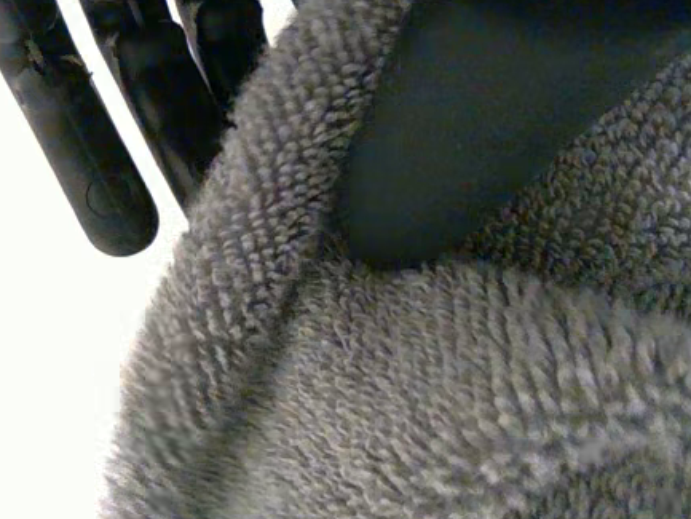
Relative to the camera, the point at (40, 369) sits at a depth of 22.1 in.
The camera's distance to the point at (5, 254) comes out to 21.4 in.
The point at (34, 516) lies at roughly 20.1 in from the camera.
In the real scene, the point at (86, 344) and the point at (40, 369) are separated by 1.8 in, point to point.
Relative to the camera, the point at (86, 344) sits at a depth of 22.6 in.
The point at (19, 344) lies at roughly 21.8 in from the camera.
